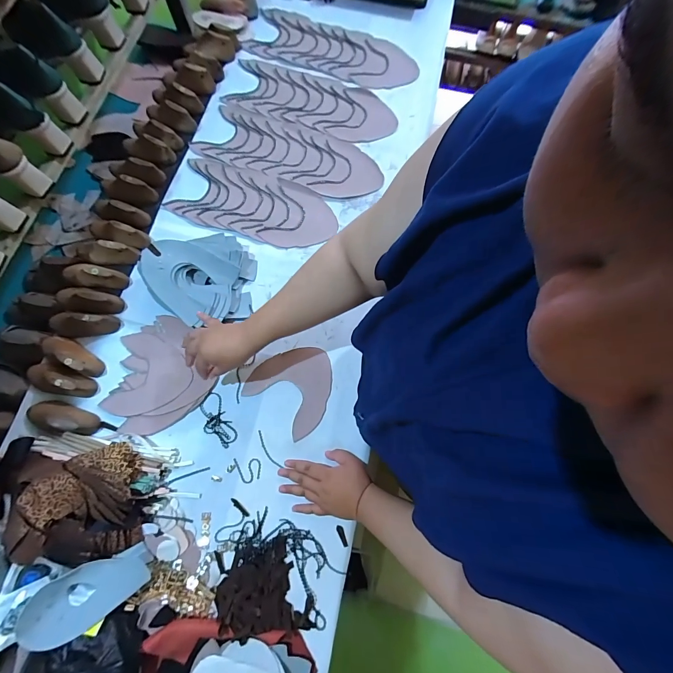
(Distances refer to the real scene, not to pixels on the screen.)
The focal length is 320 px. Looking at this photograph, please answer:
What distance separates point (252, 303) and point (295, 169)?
1.181 ft

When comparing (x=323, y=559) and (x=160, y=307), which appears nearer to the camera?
(x=323, y=559)

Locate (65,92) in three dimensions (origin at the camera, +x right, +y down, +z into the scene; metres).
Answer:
(-0.544, -0.489, 0.637)

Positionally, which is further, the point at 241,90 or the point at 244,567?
the point at 241,90

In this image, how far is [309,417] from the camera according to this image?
62.9cm

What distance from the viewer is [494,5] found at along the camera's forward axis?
3.654 ft

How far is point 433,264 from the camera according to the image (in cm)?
25.6

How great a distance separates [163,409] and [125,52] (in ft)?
2.747

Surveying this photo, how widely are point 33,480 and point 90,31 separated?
3.053 feet

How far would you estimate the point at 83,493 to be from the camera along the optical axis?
20.66 inches

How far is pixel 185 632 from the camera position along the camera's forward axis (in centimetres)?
51.4

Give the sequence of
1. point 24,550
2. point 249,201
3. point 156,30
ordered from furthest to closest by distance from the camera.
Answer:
point 156,30
point 249,201
point 24,550

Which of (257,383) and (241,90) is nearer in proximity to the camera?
(257,383)

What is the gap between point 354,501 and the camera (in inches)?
21.10

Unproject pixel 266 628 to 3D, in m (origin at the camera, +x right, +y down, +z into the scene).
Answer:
(-0.112, 0.472, 0.513)

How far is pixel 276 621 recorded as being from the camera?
1.701ft

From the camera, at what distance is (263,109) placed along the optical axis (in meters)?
0.826

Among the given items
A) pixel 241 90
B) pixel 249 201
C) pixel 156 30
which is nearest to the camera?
pixel 249 201

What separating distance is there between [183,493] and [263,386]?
0.239m

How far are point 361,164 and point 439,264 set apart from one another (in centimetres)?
64.7

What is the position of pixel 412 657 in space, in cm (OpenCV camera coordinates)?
(22.2, 93.9, 93.0)

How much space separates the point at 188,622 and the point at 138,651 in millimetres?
72

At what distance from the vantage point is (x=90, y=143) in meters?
0.971
